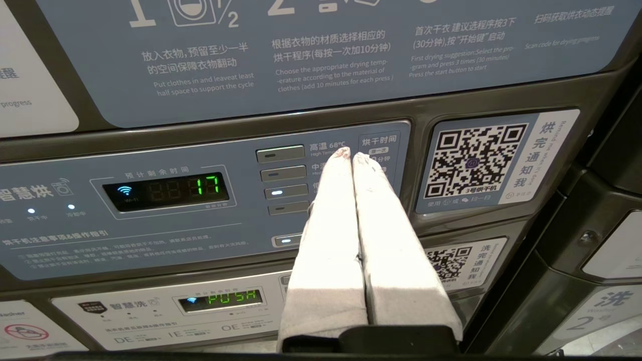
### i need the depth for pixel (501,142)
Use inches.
Maybe 10.2 in.

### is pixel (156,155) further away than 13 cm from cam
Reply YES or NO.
YES

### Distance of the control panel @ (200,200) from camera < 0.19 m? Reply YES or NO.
NO

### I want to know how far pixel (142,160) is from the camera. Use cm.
It's 22.0 cm away.

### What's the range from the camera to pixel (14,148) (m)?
0.202 m.

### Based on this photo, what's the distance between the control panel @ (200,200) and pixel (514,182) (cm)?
Just about 27.1 cm.

